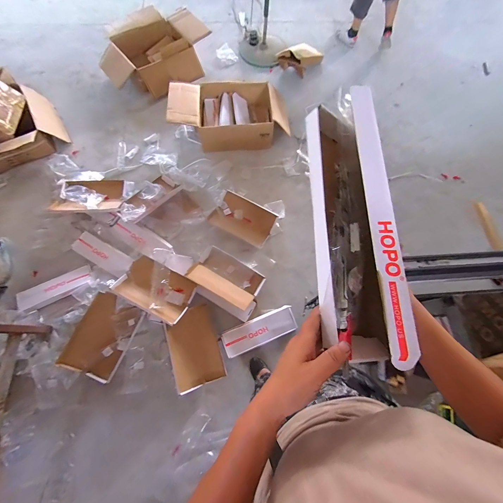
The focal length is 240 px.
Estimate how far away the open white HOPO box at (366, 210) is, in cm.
36.2
